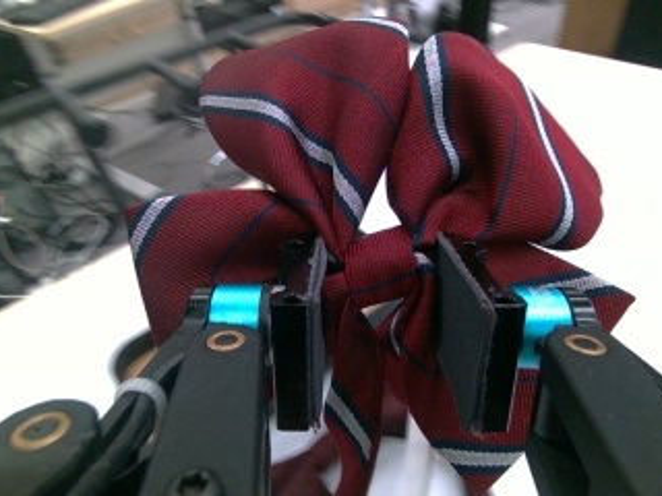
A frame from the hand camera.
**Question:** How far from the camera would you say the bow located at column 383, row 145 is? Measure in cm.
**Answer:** about 10 cm

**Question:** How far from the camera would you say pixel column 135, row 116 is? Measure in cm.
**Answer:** about 221 cm

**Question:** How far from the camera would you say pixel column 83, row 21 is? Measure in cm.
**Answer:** about 110 cm

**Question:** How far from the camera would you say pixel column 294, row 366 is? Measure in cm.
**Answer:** about 8 cm

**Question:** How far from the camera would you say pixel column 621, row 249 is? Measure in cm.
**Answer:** about 35 cm

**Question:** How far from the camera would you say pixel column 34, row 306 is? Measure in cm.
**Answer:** about 40 cm

